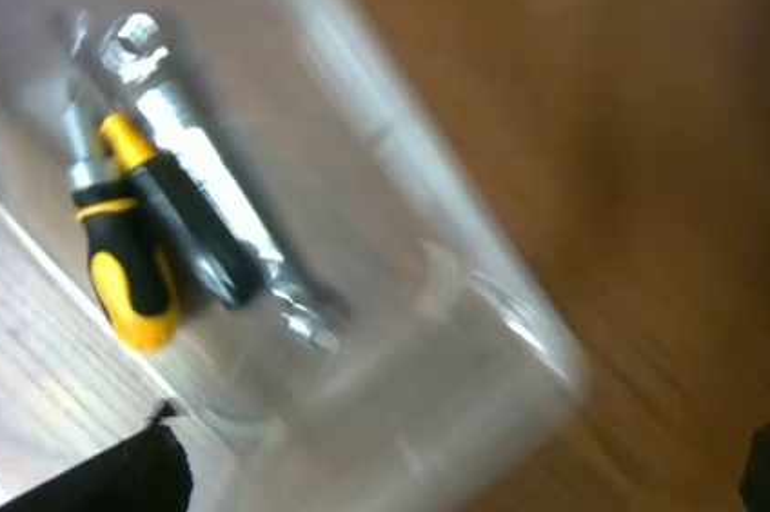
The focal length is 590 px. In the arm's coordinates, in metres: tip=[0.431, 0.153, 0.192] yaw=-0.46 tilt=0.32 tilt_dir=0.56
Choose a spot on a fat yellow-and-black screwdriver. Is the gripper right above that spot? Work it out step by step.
Fat yellow-and-black screwdriver: pixel (129, 269)
Where the gripper would land: (393, 262)
Error right in the picture ~ -0.113 m
Error up in the picture ~ 0.003 m
Picture right, in the arm's axes = (cos(yaw), sin(yaw)) = (cos(-0.46), sin(-0.46)) = (0.896, -0.444)
Picture up, in the arm's axes = (-sin(yaw), cos(yaw)) = (0.444, 0.896)
Move = error right * picture right + error up * picture up = -0.113 * (0.896, -0.444) + 0.003 * (0.444, 0.896) = (-0.100, 0.053) m
New position = tip + move = (0.431, 0.153) + (-0.100, 0.053) = (0.331, 0.206) m
Distance to move = sqrt((-0.100)**2 + 0.053**2) = 0.113 m
Lined up (within 0.02 m)? 0.113 >= 0.02, so no
